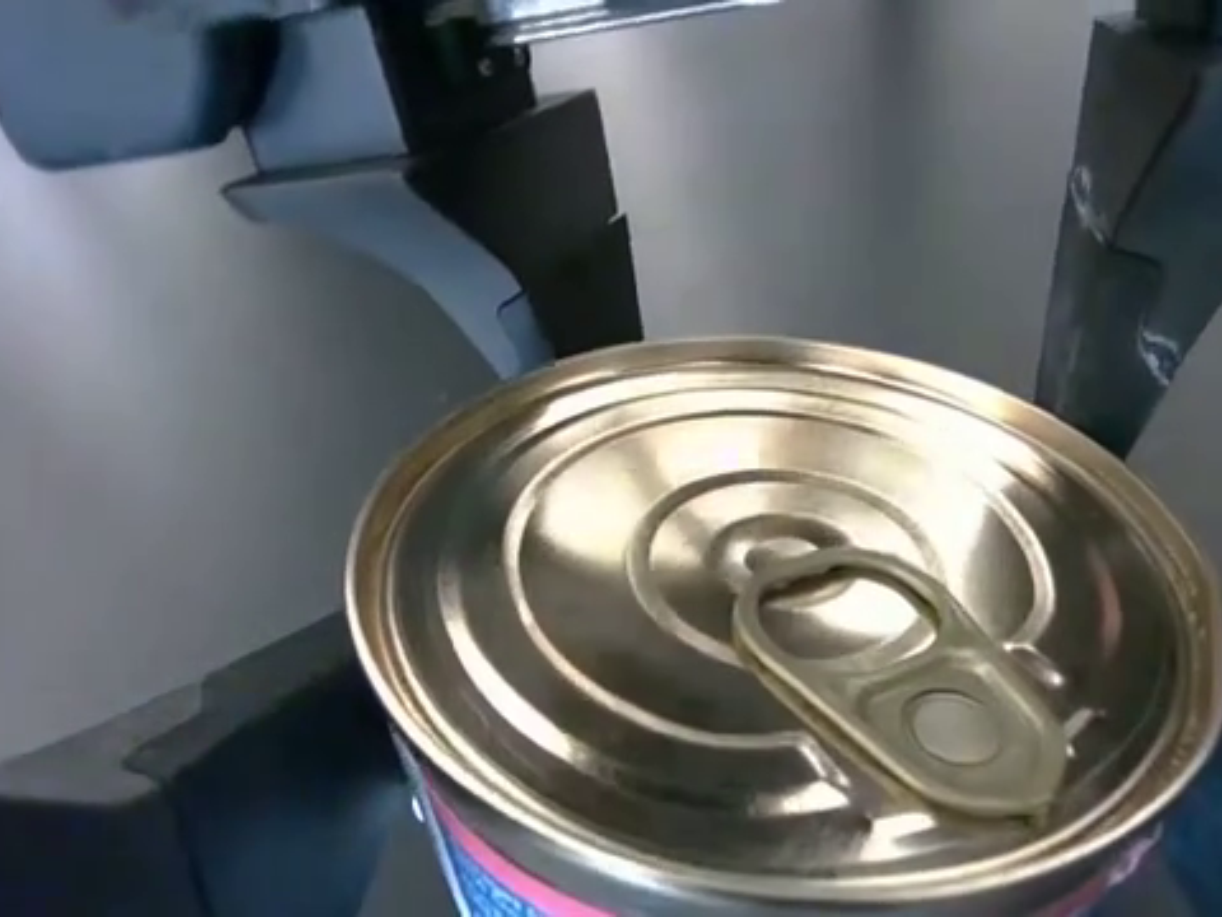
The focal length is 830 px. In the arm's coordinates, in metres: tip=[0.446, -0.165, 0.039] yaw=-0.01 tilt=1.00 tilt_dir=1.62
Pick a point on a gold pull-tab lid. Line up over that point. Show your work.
Gold pull-tab lid: at (782, 635)
Where the gripper would land: (760, 610)
Error right in the image: about 0.002 m
Error up in the image: about -0.016 m
Image right, in the arm's axes = (cos(yaw), sin(yaw)) = (cos(-0.01), sin(-0.01)) = (1.000, -0.010)
Image up, in the arm's axes = (-sin(yaw), cos(yaw)) = (0.010, 1.000)
Move = error right * image right + error up * image up = 0.002 * (1.000, -0.010) + (-0.016) * (0.010, 1.000) = (0.002, -0.016) m
New position = tip + move = (0.446, -0.165) + (0.002, -0.016) = (0.448, -0.181) m
Distance to move = sqrt(0.002^2 + (-0.016)^2) = 0.016 m
Lined up before moving (within 0.02 m)? 0.016 < 0.02, so yes
